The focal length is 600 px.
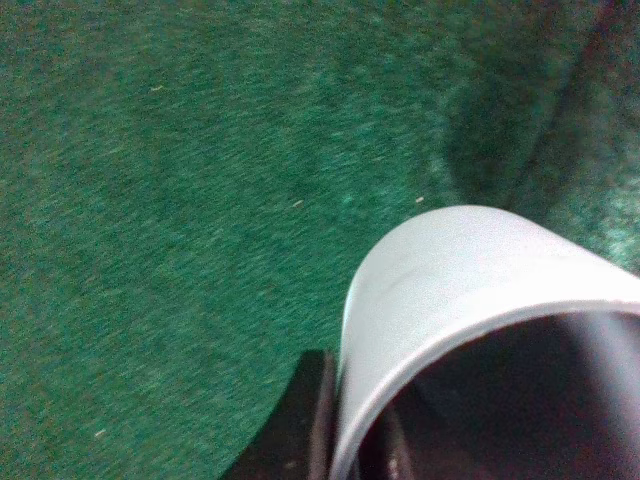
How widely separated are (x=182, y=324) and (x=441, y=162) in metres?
0.136

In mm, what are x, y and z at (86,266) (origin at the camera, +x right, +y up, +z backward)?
(-108, -10, -275)

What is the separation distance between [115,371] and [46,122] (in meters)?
0.116

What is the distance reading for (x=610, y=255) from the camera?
0.253 m

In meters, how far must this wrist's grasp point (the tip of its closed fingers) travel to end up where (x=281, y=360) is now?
0.157

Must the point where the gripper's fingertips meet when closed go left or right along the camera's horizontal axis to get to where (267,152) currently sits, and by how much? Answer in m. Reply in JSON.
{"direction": "left", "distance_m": 0.028}

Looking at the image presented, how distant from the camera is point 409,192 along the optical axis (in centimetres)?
25.4

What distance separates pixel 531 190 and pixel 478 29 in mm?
67

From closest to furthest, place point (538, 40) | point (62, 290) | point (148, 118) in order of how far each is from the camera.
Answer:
point (538, 40) < point (148, 118) < point (62, 290)

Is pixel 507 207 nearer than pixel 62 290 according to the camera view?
Yes

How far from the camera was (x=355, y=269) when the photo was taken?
0.264m

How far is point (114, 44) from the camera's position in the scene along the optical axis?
0.249 meters

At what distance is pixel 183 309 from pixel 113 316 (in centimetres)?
3.3

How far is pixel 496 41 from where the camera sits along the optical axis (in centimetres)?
23.7

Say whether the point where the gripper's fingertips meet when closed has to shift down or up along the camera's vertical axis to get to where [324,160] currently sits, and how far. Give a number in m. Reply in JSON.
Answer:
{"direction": "up", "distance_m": 0.065}

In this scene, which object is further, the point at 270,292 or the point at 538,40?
the point at 270,292

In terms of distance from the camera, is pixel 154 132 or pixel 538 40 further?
pixel 154 132

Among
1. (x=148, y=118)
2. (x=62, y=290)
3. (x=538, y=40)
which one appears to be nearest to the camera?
(x=538, y=40)

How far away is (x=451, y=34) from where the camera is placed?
0.237 metres

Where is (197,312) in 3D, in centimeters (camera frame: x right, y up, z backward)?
(-5.8, -3.1, -27.5)

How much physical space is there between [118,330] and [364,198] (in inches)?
5.07

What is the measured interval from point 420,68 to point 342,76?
0.102ft

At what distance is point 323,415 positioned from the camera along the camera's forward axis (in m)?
0.088

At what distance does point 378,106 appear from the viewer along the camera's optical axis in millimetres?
247

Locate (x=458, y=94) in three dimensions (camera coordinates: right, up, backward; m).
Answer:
(0.053, 0.059, -0.243)

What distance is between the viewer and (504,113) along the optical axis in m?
0.243

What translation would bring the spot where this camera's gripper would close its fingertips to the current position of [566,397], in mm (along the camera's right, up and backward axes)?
(63, -13, -46)
